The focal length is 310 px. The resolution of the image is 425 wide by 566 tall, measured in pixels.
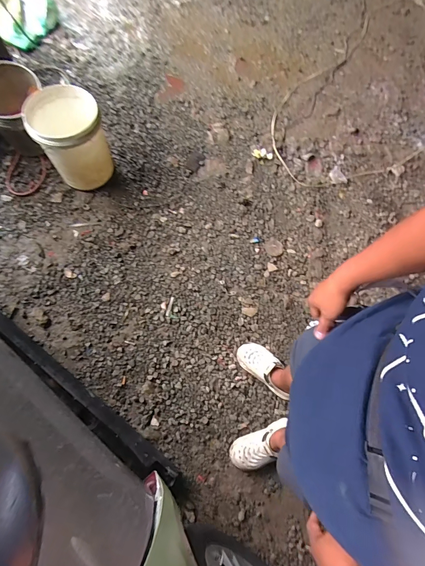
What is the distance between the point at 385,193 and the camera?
5.392 feet

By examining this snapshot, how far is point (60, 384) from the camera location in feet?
3.876

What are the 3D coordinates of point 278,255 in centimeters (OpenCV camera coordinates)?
(31.8, -13.2, 151.2)

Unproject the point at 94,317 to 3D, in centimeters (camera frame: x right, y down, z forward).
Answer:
(-53.0, 15.3, 140.4)

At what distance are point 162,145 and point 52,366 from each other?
1.214 metres

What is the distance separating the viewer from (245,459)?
119.6cm

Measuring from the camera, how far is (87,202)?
5.155ft

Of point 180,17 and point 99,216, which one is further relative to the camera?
point 180,17

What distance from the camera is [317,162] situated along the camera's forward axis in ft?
5.495

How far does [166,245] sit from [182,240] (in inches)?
3.27

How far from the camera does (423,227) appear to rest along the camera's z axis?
43.2cm

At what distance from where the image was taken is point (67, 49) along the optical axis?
185.6cm

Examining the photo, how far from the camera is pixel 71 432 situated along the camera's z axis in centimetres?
96.4

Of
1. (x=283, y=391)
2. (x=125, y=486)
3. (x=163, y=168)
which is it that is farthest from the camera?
(x=163, y=168)

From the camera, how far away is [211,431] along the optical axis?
1283mm

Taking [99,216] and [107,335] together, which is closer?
[107,335]

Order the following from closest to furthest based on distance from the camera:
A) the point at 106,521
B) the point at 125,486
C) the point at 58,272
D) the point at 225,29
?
the point at 106,521, the point at 125,486, the point at 58,272, the point at 225,29

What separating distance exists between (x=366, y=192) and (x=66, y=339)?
5.406 feet

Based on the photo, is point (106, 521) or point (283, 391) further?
point (283, 391)

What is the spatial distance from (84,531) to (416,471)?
0.812 metres

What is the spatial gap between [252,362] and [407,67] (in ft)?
6.925

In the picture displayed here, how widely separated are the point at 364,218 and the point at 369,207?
74mm

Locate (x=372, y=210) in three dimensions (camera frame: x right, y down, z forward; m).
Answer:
(0.834, -0.378, 1.622)
